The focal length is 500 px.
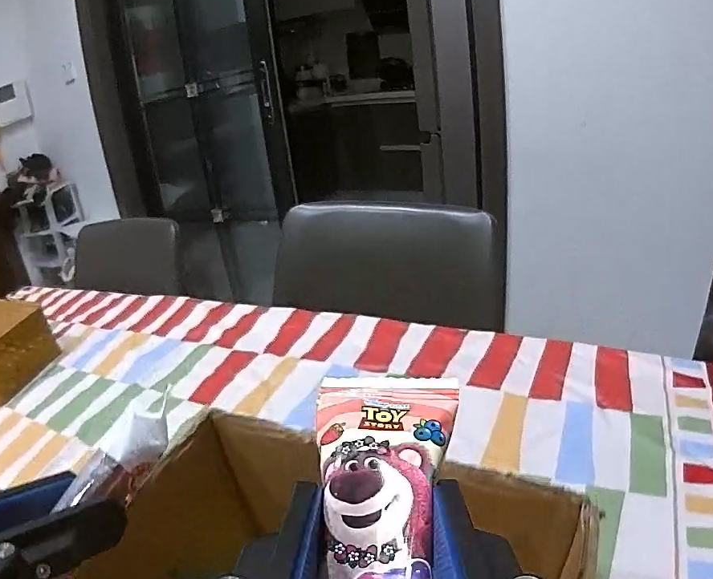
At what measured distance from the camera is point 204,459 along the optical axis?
0.955ft

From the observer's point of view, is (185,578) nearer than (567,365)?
Yes

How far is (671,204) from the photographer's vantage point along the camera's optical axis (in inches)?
42.53

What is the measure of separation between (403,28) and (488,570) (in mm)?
3799

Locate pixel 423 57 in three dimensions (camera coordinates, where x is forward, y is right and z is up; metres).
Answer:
(1.446, 0.202, 0.746)

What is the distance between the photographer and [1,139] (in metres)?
1.84

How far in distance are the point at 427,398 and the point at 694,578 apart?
0.33 m

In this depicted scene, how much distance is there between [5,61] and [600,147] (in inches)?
97.71

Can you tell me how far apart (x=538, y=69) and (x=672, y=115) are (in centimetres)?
35.2

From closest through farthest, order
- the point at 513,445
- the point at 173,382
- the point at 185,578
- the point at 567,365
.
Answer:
the point at 185,578, the point at 513,445, the point at 567,365, the point at 173,382

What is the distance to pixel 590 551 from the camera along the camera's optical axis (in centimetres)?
17.7

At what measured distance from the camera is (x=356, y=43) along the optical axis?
3511 mm

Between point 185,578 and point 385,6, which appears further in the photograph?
point 385,6

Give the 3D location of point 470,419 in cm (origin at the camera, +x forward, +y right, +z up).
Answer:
(47.5, 11.5, -12.8)

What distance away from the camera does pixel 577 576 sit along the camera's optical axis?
0.582 ft

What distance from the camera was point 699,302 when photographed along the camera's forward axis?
3.756 ft

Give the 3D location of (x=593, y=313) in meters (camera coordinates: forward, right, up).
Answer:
(1.310, 0.679, -0.055)

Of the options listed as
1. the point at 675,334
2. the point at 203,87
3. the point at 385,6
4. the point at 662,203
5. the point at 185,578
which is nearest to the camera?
the point at 185,578

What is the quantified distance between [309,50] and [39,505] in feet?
13.34

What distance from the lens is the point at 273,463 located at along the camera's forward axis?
28.9 cm

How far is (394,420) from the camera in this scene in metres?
0.13

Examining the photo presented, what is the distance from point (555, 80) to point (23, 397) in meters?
1.28

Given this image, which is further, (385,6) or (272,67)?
(385,6)
